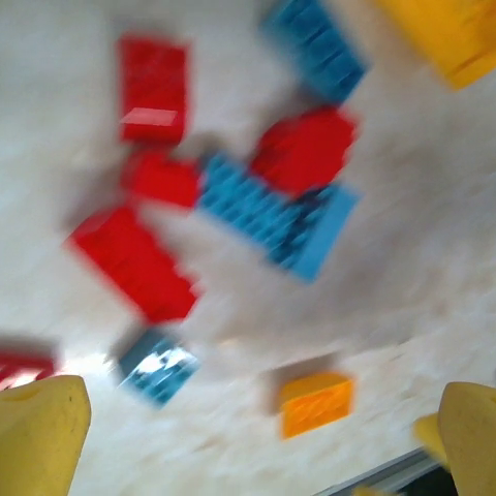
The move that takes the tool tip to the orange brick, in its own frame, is 3.8 cm right, 15.4 cm down and 14.6 cm forward.
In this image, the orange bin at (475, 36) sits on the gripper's right.
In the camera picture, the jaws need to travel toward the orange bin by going up.
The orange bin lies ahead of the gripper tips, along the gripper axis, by 22.7 cm.
